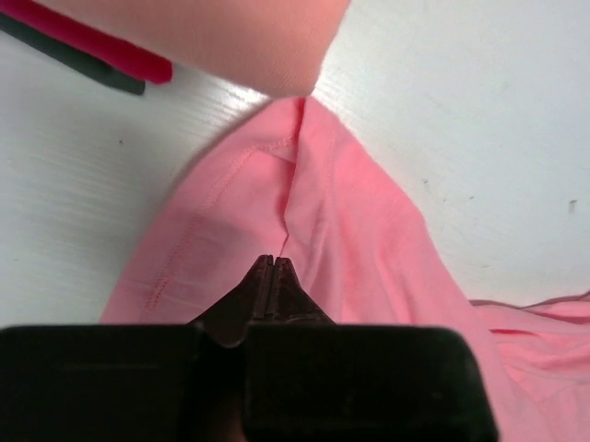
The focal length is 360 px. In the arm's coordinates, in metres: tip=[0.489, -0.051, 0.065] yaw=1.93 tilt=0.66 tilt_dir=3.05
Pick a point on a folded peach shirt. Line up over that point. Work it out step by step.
Folded peach shirt: pixel (231, 38)
Spot straight below the gripper: (252, 235)
Offset right in the image ≈ -0.023 m
Offset up in the image ≈ 0.074 m
Image right, in the arm's axes = (cos(yaw), sin(yaw)) = (cos(1.93), sin(1.93)) = (-0.352, 0.936)
Image up, in the arm's axes = (-sin(yaw), cos(yaw)) = (-0.936, -0.352)
Move = offset right × image right + offset up × image up = -0.023 × (-0.352, 0.936) + 0.074 × (-0.936, -0.352) = (-0.061, -0.048) m
Goal = tip + move = (0.489, -0.051) + (-0.061, -0.048) = (0.428, -0.099) m
Distance to move = √((-0.061)² + (-0.048)²) = 0.078 m
Lined up before moving (within 0.02 m)? 0.078 ≥ 0.02, so no
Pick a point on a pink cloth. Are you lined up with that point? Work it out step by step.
Pink cloth: pixel (350, 231)
Spot straight below the gripper: (252, 235)
Offset right in the image ≈ 0.051 m
Offset up in the image ≈ -0.001 m
Image right, in the arm's axes = (cos(yaw), sin(yaw)) = (cos(1.93), sin(1.93)) = (-0.352, 0.936)
Image up, in the arm's axes = (-sin(yaw), cos(yaw)) = (-0.936, -0.352)
Move = offset right × image right + offset up × image up = 0.051 × (-0.352, 0.936) + (-0.001) × (-0.936, -0.352) = (-0.017, 0.048) m
Goal = tip + move = (0.489, -0.051) + (-0.017, 0.048) = (0.472, -0.003) m
Distance to move = √((-0.017)² + 0.048²) = 0.051 m
Lined up (within 0.02 m)? 0.051 ≥ 0.02, so no
